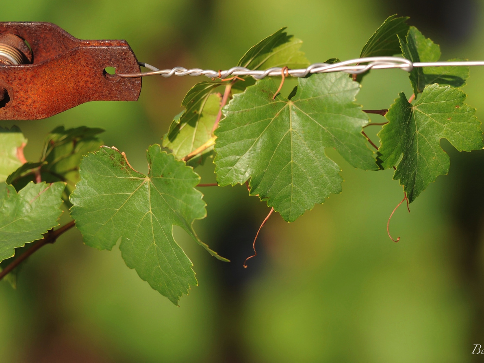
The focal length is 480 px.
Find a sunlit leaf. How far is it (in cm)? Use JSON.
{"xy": [292, 141], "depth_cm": 18.0}
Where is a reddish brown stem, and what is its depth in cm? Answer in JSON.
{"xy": [20, 259], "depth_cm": 22.3}
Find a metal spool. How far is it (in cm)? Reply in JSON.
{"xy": [5, 51], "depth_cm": 19.1}
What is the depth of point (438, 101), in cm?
18.1
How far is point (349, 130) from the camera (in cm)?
17.4
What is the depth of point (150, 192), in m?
0.194
